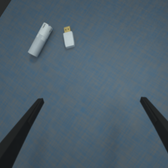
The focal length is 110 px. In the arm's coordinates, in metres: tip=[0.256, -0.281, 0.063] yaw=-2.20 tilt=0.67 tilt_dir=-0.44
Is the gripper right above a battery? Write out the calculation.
Battery: at (40, 39)
Spot straight below the gripper: (97, 97)
Error right in the picture ≈ -0.105 m
Error up in the picture ≈ 0.109 m
Picture right, in the arm's axes = (cos(yaw), sin(yaw)) = (cos(-2.20), sin(-2.20)) = (-0.589, -0.808)
Picture up, in the arm's axes = (-sin(yaw), cos(yaw)) = (0.808, -0.589)
Move = error right × picture right + error up × picture up = -0.105 × (-0.589, -0.808) + 0.109 × (0.808, -0.589) = (0.150, 0.021) m
Goal = tip + move = (0.256, -0.281) + (0.150, 0.021) = (0.406, -0.260) m
Length of the move = √(0.150² + 0.021²) = 0.151 m
Lined up (within 0.02 m)? 0.151 ≥ 0.02, so no
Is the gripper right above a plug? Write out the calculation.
Plug: at (68, 37)
Spot straight below the gripper: (97, 97)
Error right in the picture ≈ -0.052 m
Error up in the picture ≈ 0.113 m
Picture right, in the arm's axes = (cos(yaw), sin(yaw)) = (cos(-2.20), sin(-2.20)) = (-0.589, -0.808)
Picture up, in the arm's axes = (-sin(yaw), cos(yaw)) = (0.808, -0.589)
Move = error right × picture right + error up × picture up = -0.052 × (-0.589, -0.808) + 0.113 × (0.808, -0.589) = (0.122, -0.025) m
Goal = tip + move = (0.256, -0.281) + (0.122, -0.025) = (0.378, -0.306) m
Length of the move = √(0.122² + (-0.025)²) = 0.125 m
Lined up (within 0.02 m)? 0.125 ≥ 0.02, so no
